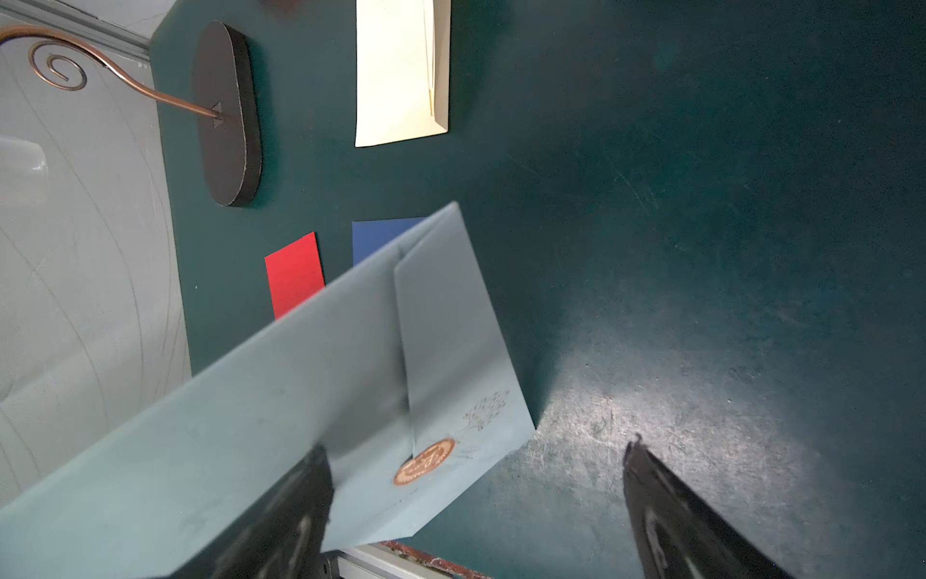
Sweeping your eyes across from the right edge, would the blue-grey envelope at (301,376) be seen before or after the midpoint? Answer: after
Sweeping your eyes across from the right edge, would the pale blue envelope at (226,425) be seen before or after the midpoint? Answer: after
Which object has less sideways clearance from the picture's right border, the pale blue envelope at (226,425) or the round copper seal? Answer: the round copper seal
If I draw an arrow from the gripper to the blue-grey envelope at (301,376), does it point right or left? Answer: left
Suppose the blue-grey envelope at (301,376) were placed in the round copper seal's spot. Would it appear smaller in the camera image than it does now? Answer: yes
If they were exactly equal in size, which would fill more of the frame: the round copper seal or the pale blue envelope at (226,425)? Answer: the pale blue envelope
